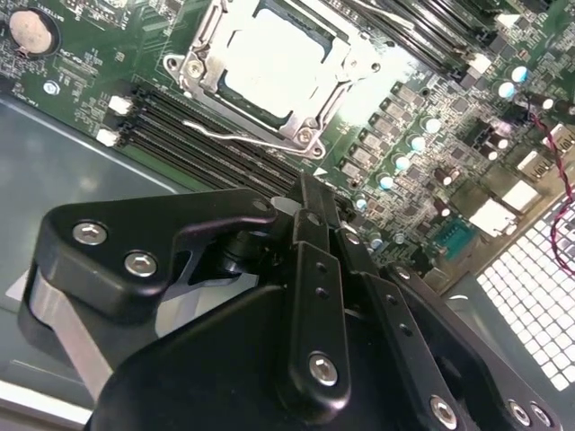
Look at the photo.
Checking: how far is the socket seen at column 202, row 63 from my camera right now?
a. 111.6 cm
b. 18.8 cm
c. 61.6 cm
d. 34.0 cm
b.
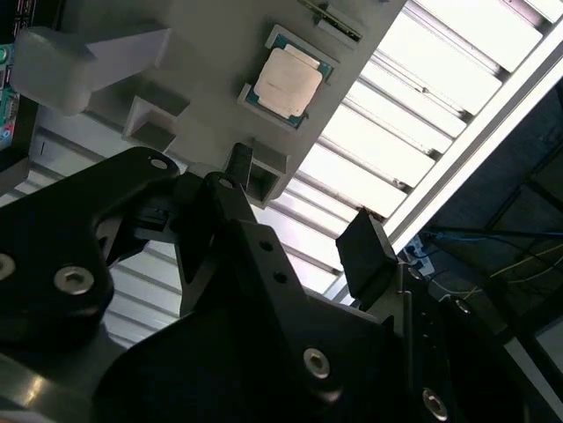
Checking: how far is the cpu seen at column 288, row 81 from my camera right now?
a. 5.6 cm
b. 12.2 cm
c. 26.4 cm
c.
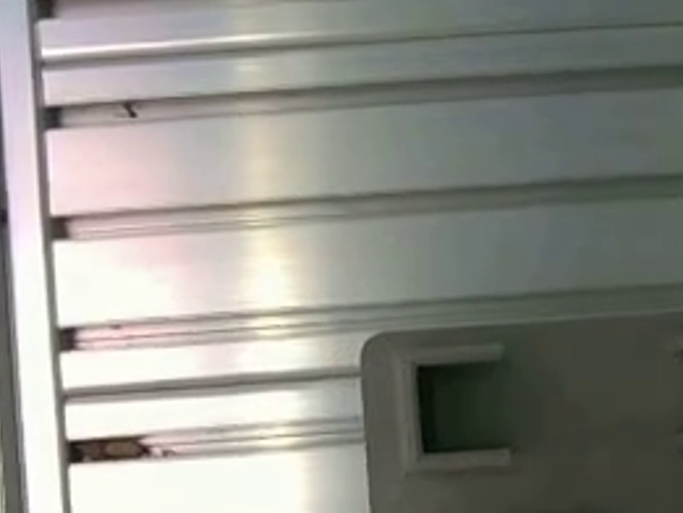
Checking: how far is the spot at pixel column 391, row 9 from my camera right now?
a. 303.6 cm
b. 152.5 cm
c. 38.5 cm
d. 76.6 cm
c.
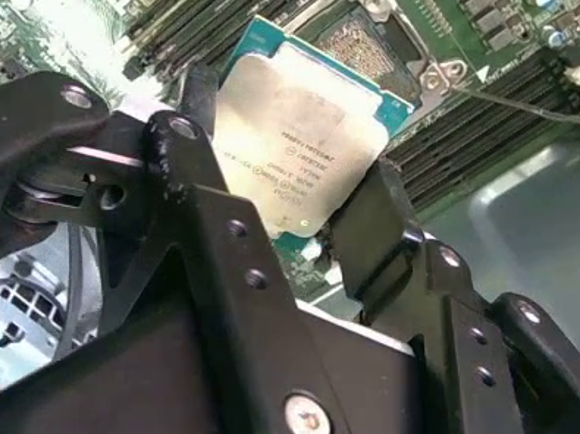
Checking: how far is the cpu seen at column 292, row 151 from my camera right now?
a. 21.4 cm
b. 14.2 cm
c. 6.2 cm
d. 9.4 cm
b.
